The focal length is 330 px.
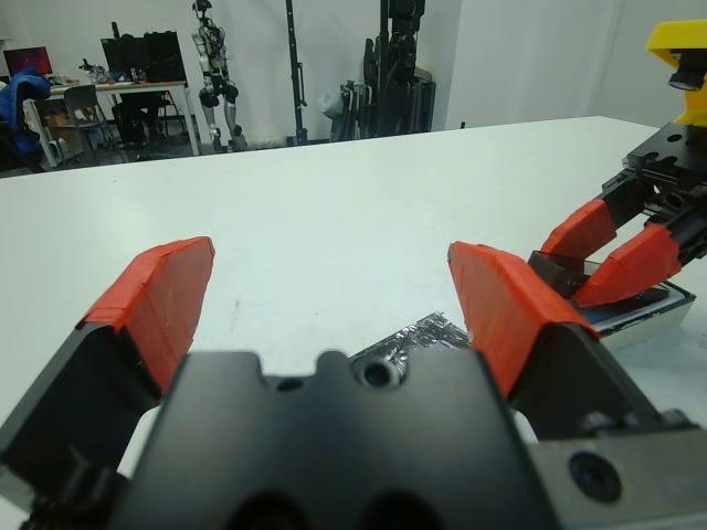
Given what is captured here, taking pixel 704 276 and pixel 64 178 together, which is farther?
pixel 64 178

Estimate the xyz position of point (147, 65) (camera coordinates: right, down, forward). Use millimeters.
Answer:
(-779, -895, 1389)

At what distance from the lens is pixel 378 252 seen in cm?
29.0

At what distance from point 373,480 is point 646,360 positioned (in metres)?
0.238

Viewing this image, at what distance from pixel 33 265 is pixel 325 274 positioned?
228mm

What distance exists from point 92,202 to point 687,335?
0.524m

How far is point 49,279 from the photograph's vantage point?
0.790ft

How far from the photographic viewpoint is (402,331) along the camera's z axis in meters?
0.178

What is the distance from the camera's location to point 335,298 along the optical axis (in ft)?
0.773

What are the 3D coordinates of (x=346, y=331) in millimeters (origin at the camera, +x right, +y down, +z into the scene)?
(9, 34, 209)

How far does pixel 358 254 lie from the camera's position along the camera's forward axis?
28.5cm

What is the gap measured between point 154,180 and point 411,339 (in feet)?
1.267

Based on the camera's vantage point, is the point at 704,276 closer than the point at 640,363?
No

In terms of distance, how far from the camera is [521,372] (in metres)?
0.080

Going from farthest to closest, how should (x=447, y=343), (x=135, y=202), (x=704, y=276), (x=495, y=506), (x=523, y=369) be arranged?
1. (x=135, y=202)
2. (x=704, y=276)
3. (x=447, y=343)
4. (x=523, y=369)
5. (x=495, y=506)

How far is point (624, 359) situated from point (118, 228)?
1.304 feet

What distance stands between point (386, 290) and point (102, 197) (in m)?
0.332

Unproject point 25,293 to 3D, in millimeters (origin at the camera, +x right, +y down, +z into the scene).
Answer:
(-213, 11, 228)

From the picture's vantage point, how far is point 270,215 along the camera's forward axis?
0.340 m

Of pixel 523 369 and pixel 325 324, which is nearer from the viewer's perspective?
pixel 523 369

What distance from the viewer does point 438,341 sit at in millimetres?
173

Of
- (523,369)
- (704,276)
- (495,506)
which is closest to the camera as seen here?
(495,506)

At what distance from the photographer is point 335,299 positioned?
23.4 centimetres
